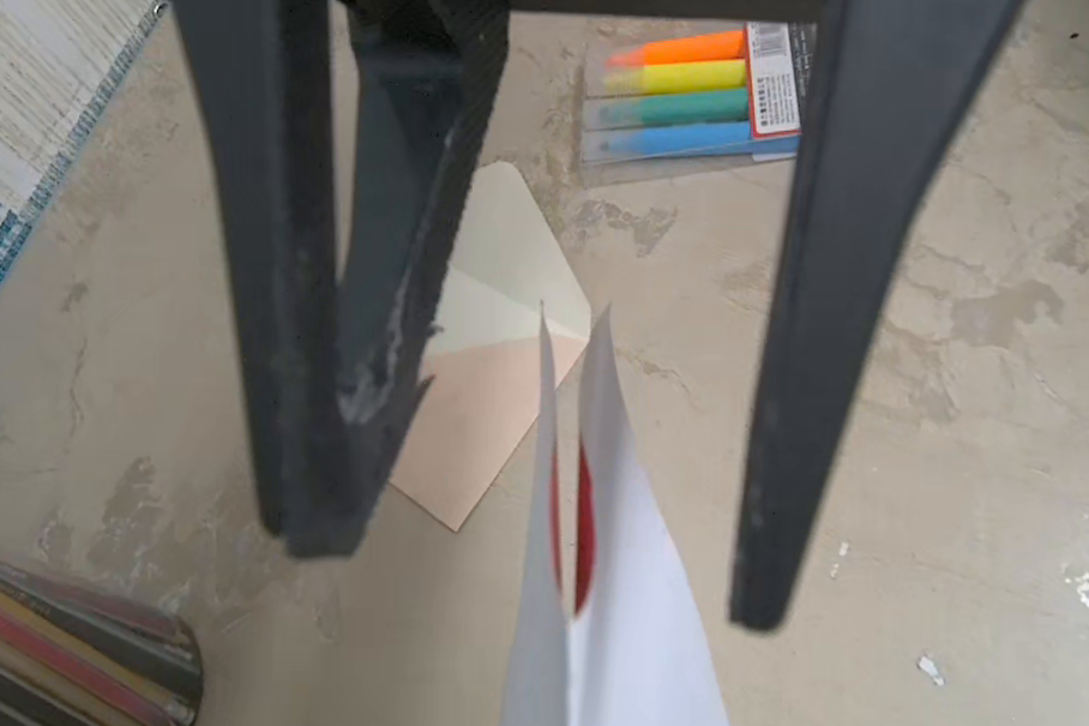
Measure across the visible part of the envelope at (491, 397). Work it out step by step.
True size ~ 17.5 cm
Opposite edges: (455, 530), (543, 214)
Apparent size = sqrt((543 - 455)**2 + (530 - 214)**2) = 328 px
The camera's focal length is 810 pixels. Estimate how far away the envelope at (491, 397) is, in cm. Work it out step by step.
Distance = focal length * true size / apparent size = 810 * 17.5 / 328 = 43.2 cm
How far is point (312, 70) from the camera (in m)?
0.073
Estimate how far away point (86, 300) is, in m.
0.532
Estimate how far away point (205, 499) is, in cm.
43.1
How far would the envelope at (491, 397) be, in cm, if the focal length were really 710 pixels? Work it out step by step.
Distance = focal length * true size / apparent size = 710 * 17.5 / 328 = 37.9 cm
